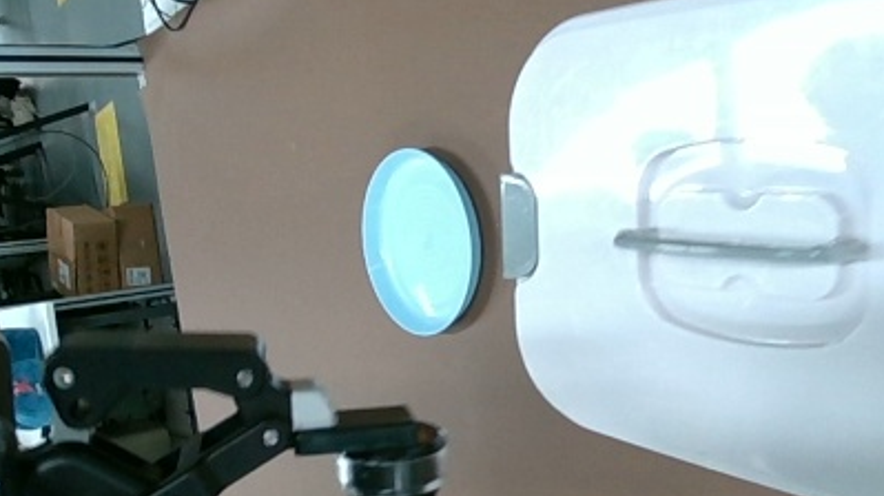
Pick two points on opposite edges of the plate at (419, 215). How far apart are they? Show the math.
True size ≈ 18.7 cm
Edge pixels: (420, 149), (420, 335)
Size in the image = 335 − 149 = 186 px
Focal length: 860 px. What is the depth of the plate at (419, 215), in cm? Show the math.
Depth = focal length × true size ÷ size in the image = 860 × 18.7 ÷ 186 = 86.5 cm
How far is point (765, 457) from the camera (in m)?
0.42
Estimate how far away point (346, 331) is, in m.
1.01
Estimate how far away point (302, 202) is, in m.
1.05
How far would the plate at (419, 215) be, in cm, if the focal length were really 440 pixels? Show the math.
Depth = focal length × true size ÷ size in the image = 440 × 18.7 ÷ 186 = 44.2 cm
